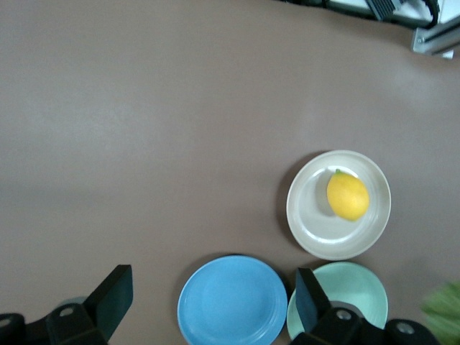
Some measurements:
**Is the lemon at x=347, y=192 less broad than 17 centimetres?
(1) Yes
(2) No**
(1)

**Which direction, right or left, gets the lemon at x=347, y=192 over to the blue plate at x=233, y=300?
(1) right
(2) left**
(2)

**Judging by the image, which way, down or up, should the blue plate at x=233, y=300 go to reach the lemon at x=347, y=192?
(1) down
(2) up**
(2)

